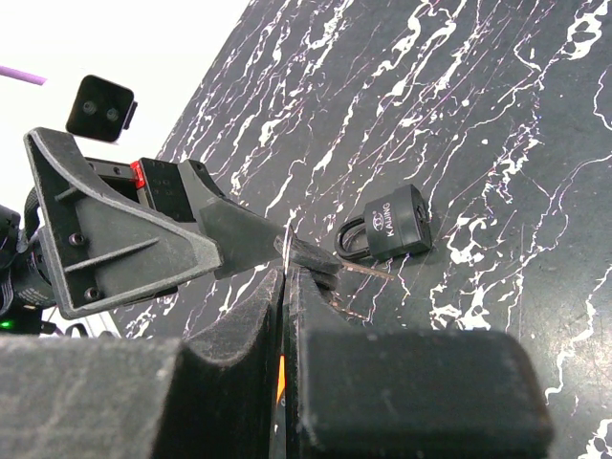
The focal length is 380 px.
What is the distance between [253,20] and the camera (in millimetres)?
646

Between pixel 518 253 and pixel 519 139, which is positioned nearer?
pixel 518 253

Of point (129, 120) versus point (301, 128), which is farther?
point (301, 128)

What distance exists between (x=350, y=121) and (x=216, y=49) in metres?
0.40

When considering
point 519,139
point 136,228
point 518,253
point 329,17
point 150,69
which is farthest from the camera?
point 150,69

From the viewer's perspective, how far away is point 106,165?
243mm

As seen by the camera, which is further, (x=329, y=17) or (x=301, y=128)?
(x=329, y=17)

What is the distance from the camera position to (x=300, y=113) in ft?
1.58

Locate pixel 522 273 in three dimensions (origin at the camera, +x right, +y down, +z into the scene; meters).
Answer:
(0.155, 0.029, 0.269)

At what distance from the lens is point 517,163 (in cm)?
29.8

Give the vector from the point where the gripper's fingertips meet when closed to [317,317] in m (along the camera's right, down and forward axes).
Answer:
(0.011, 0.004, -0.058)

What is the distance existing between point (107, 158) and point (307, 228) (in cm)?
44.8

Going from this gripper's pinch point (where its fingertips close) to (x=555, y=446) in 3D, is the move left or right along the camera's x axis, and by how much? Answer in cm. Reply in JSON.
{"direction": "right", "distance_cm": 2.8}

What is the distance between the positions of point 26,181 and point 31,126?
0.287 ft

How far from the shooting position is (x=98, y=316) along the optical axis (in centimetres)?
60.9

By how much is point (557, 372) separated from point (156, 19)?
0.71 meters

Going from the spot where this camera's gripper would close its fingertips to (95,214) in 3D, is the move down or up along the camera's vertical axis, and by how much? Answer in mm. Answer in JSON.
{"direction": "up", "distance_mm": 26}

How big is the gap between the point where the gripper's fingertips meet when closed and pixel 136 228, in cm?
8.8

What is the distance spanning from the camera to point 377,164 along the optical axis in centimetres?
38.0

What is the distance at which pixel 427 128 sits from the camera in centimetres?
36.0

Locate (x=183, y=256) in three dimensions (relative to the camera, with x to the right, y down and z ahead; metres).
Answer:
(-0.059, 0.011, 0.179)

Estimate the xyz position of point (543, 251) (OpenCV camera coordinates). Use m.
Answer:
(0.169, 0.013, 0.265)

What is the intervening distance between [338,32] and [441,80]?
193 mm

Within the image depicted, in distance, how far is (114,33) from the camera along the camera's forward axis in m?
0.59

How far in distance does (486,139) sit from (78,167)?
0.998 ft

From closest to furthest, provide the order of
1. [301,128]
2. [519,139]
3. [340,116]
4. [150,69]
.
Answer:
[519,139]
[340,116]
[301,128]
[150,69]

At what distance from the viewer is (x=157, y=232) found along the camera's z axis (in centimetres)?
18.3
